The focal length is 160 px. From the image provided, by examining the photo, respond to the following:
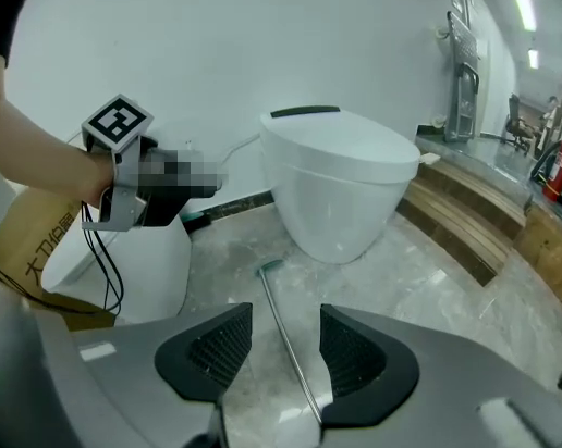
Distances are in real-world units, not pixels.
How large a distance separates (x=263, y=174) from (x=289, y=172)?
19.41 inches

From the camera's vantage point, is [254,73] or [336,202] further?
[254,73]

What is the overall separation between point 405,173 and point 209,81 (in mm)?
794

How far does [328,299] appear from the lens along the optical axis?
0.515 m

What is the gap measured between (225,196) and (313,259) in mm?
588

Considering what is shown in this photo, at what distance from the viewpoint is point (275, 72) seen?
586 mm

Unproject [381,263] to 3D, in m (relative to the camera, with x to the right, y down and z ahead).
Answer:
(0.406, 0.161, 0.587)

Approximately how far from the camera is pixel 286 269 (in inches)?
25.02

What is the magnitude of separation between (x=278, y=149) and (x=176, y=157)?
0.311 meters

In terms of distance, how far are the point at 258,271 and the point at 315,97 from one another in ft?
2.890

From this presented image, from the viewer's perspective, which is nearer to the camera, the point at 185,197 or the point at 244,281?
the point at 185,197

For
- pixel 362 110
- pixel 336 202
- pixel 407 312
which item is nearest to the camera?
pixel 336 202

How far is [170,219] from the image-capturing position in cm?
22.5

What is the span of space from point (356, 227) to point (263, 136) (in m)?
0.444

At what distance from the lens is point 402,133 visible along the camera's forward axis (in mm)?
985

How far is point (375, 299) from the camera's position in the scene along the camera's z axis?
483 mm

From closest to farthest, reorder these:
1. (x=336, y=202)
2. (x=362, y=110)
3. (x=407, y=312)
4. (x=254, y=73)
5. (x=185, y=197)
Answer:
(x=185, y=197)
(x=336, y=202)
(x=407, y=312)
(x=254, y=73)
(x=362, y=110)

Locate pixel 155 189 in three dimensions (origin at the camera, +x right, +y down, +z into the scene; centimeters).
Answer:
(-16.7, -4.5, 18.6)

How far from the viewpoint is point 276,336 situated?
44.2cm

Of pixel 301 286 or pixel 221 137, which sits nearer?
pixel 301 286

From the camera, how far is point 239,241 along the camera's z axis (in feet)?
2.593

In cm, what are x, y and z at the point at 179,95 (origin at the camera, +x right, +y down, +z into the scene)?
(-43.6, -54.4, 52.6)

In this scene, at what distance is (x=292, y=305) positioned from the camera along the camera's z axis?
20.41 inches
